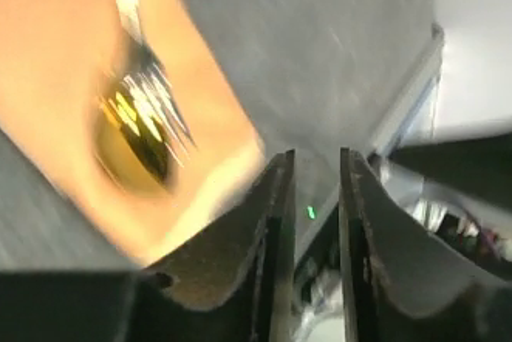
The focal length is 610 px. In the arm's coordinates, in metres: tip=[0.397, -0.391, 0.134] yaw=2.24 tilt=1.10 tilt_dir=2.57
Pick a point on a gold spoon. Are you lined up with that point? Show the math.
Gold spoon: pixel (144, 138)
Going straight down, the gripper lands at: (32, 60)
Gap right in the picture ≈ 0.043 m
Gap up in the picture ≈ -0.065 m
Picture right, in the arm's axes = (cos(yaw), sin(yaw)) = (cos(2.24), sin(2.24)) = (-0.620, 0.784)
Picture up, in the arm's axes = (-sin(yaw), cos(yaw)) = (-0.784, -0.620)
Move = gap right × picture right + gap up × picture up = 0.043 × (-0.620, 0.784) + (-0.065) × (-0.784, -0.620) = (0.024, 0.074) m
Target = tip + move = (0.397, -0.391) + (0.024, 0.074) = (0.421, -0.317) m
Distance to move = √(0.024² + 0.074²) = 0.078 m
Lined up (within 0.02 m)? 0.078 ≥ 0.02, so no
